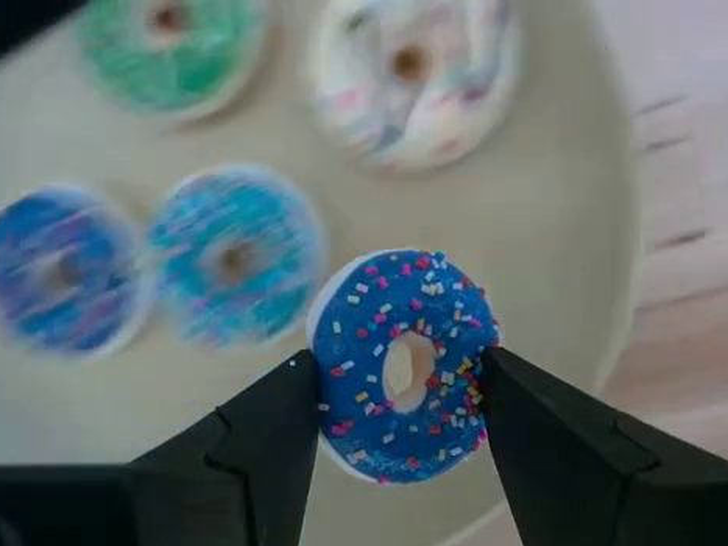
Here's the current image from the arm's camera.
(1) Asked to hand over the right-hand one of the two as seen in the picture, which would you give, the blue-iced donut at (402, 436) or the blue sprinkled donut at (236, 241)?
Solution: the blue-iced donut
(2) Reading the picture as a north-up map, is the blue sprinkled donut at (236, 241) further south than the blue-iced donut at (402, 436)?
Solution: no
